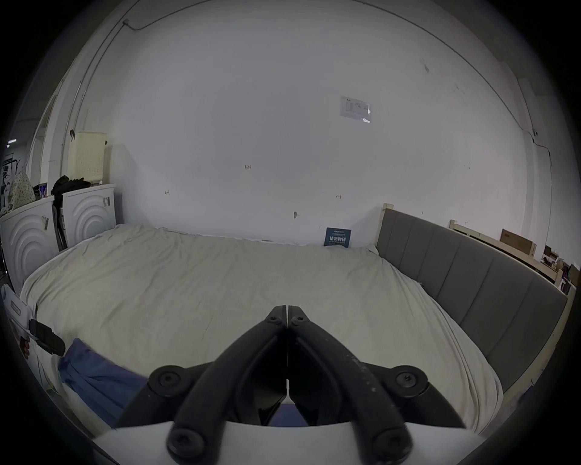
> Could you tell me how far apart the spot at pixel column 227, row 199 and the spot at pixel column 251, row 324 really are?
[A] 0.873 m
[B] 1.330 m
[A]
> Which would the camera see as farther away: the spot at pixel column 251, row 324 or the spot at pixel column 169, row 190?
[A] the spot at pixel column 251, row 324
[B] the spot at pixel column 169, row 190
[B]
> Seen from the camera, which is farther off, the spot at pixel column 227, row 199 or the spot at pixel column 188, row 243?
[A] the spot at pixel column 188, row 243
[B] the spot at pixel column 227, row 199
[B]
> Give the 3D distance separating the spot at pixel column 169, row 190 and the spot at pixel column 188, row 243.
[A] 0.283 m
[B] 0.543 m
[B]
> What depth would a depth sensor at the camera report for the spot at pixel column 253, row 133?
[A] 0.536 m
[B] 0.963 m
[B]
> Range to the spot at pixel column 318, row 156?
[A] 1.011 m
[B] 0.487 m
[A]
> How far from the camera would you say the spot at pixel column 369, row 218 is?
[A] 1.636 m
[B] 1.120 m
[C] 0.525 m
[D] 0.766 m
[B]
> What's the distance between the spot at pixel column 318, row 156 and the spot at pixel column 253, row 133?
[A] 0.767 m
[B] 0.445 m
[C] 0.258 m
[B]
